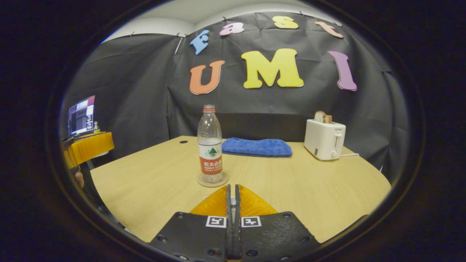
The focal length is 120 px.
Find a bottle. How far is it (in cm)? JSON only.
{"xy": [212, 175], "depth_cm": 28.9}
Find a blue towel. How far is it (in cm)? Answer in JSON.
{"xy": [267, 147], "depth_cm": 50.0}
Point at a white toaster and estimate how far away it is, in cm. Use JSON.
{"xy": [324, 138], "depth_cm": 33.7}
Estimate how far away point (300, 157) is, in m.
0.423
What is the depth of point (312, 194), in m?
0.198
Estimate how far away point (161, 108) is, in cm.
93.0
